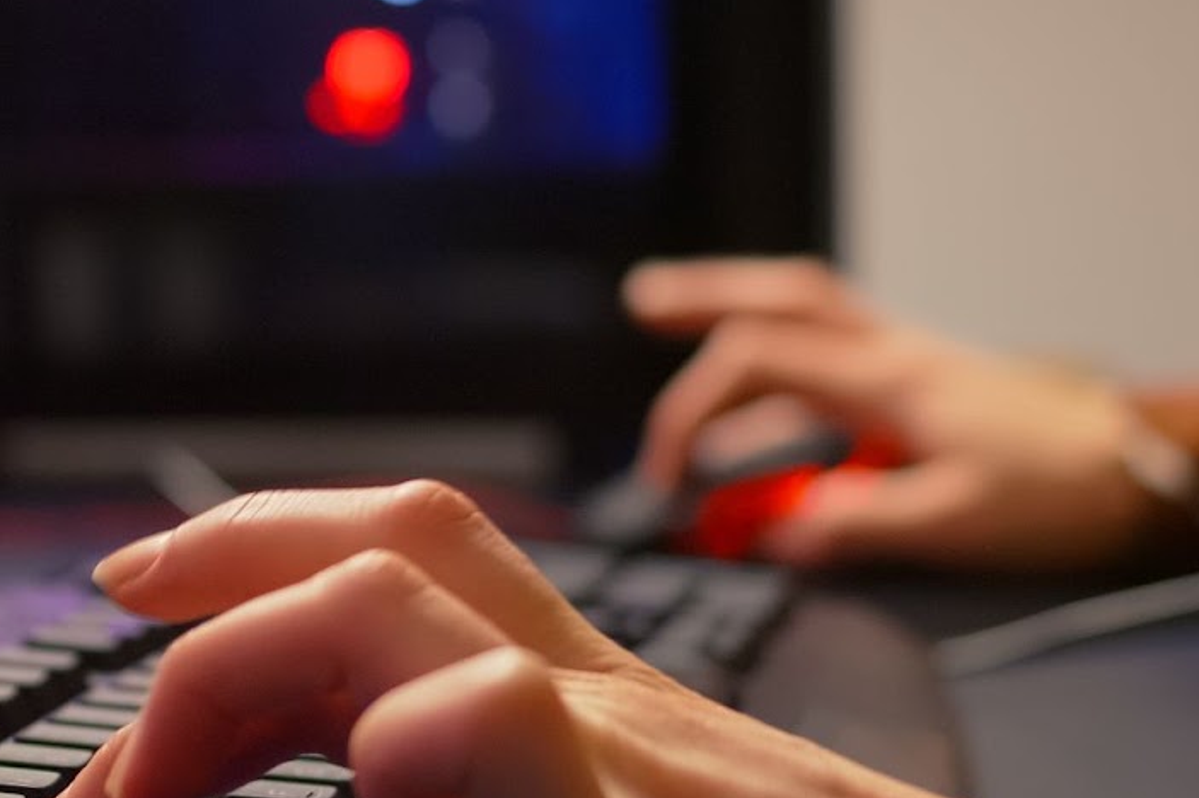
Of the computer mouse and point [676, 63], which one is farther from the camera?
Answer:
Point [676, 63] lies farther out.
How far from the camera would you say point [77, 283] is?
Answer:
About 91.3cm.
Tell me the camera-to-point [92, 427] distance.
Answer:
Depth: 92.4cm.
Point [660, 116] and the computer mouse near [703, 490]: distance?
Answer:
About 16.3cm, straight-line.
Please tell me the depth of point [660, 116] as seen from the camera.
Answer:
Around 88.4cm.
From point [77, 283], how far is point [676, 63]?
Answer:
They're about 19.6cm apart.
